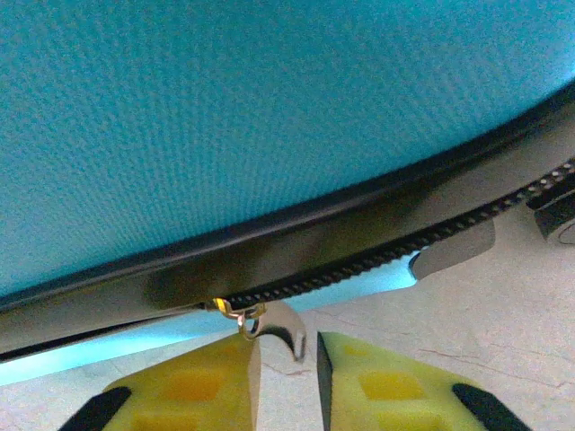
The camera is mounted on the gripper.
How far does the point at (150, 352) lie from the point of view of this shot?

8.3 in.

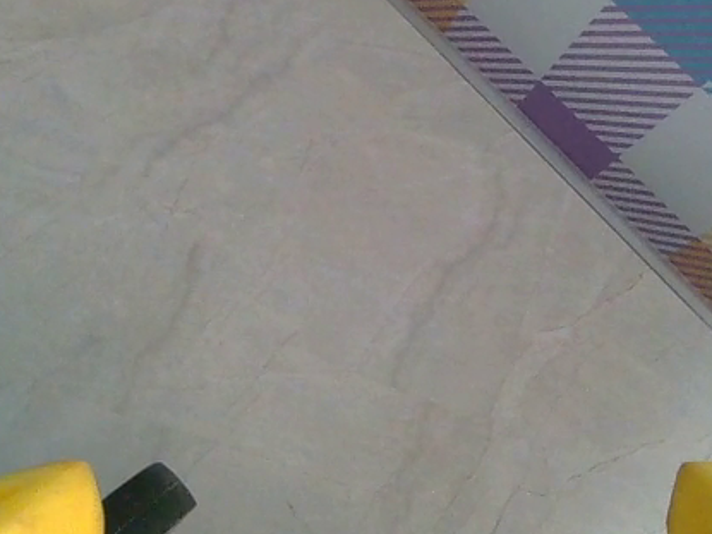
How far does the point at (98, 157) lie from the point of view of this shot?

14.1 in.

